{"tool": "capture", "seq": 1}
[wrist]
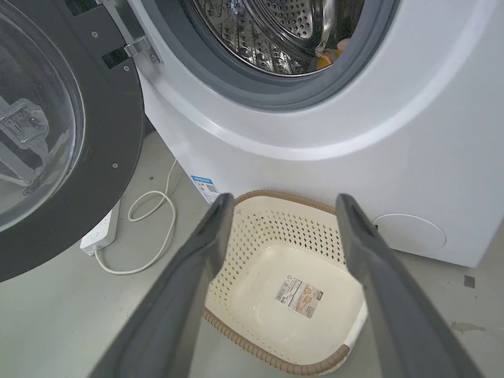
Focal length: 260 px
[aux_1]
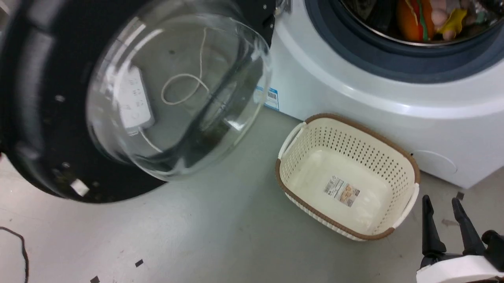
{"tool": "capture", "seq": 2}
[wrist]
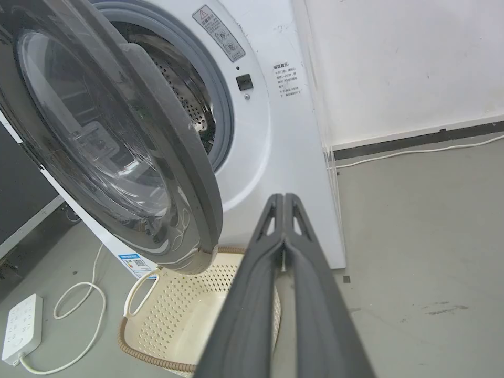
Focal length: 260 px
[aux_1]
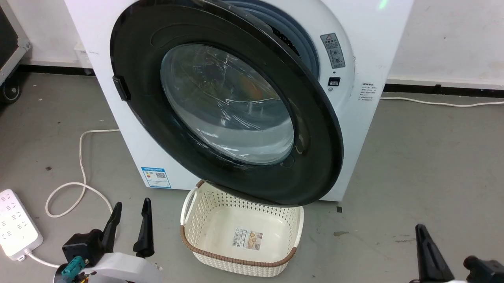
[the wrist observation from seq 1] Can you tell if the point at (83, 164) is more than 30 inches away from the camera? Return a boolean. False
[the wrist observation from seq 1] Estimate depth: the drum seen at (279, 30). 25.2 inches.
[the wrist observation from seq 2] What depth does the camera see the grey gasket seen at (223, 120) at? 17.6 inches.
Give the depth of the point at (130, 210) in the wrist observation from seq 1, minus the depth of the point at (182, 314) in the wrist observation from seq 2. 9.5 inches.
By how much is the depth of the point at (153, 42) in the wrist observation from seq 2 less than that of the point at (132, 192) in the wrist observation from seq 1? 22.8 inches.
